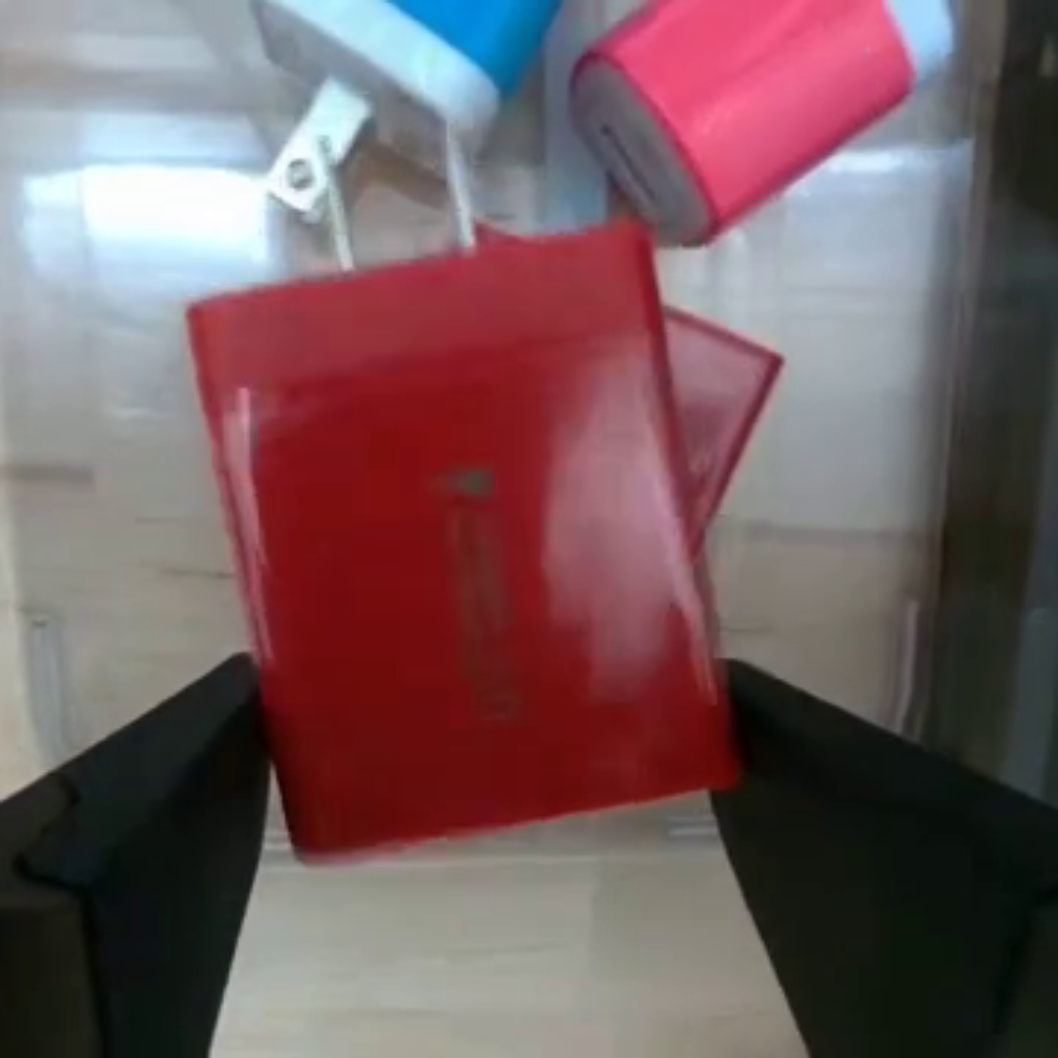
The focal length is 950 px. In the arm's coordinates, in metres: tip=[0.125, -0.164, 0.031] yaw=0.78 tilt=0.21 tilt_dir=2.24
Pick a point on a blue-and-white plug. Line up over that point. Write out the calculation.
Blue-and-white plug: pixel (407, 54)
Spot straight below the gripper: (495, 698)
Gap right in the picture ≈ -0.010 m
Gap up in the picture ≈ 0.071 m
Picture right, in the arm's axes = (cos(yaw), sin(yaw)) = (cos(0.78), sin(0.78)) = (0.711, 0.703)
Picture up, in the arm's axes = (-sin(yaw), cos(yaw)) = (-0.703, 0.711)
Move = gap right * picture right + gap up * picture up = -0.010 * (0.711, 0.703) + 0.071 * (-0.703, 0.711) = (-0.057, 0.043) m
New position = tip + move = (0.125, -0.164) + (-0.057, 0.043) = (0.068, -0.121) m
Length of the move = sqrt((-0.057)^2 + 0.043^2) = 0.071 m
Lined up before the move (within 0.02 m)? 0.071 >= 0.02, so no
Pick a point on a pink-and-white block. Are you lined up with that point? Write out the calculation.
Pink-and-white block: pixel (750, 95)
Spot straight below the gripper: (495, 698)
Gap right in the picture ≈ 0.028 m
Gap up in the picture ≈ 0.068 m
Picture right, in the arm's axes = (cos(yaw), sin(yaw)) = (cos(0.78), sin(0.78)) = (0.711, 0.703)
Picture up, in the arm's axes = (-sin(yaw), cos(yaw)) = (-0.703, 0.711)
Move = gap right * picture right + gap up * picture up = 0.028 * (0.711, 0.703) + 0.068 * (-0.703, 0.711) = (-0.028, 0.068) m
New position = tip + move = (0.125, -0.164) + (-0.028, 0.068) = (0.097, -0.096) m
Length of the move = sqrt((-0.028)^2 + 0.068^2) = 0.074 m
Lined up (within 0.02 m)? 0.074 >= 0.02, so no
